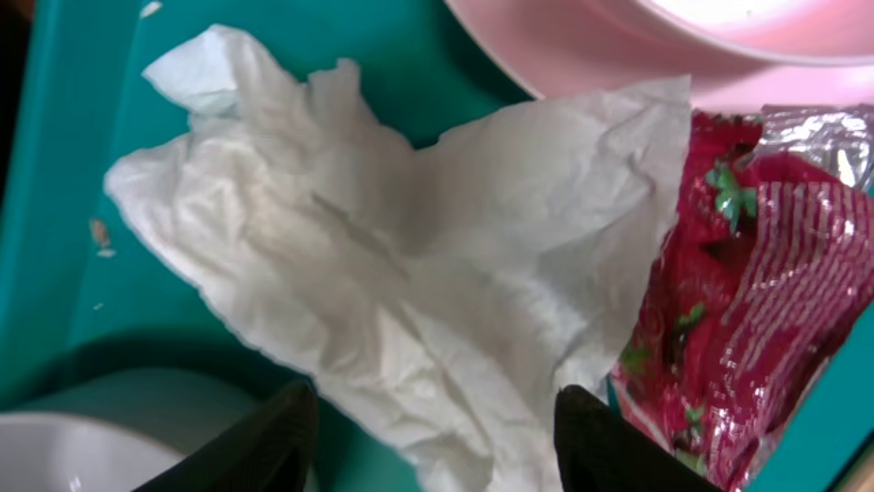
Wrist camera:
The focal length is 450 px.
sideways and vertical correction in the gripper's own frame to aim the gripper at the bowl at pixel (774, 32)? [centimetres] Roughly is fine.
right by 8 cm and up by 7 cm
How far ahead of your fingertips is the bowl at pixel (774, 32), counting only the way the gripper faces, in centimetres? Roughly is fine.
approx. 5 cm
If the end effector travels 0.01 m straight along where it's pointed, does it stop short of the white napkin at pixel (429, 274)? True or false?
true
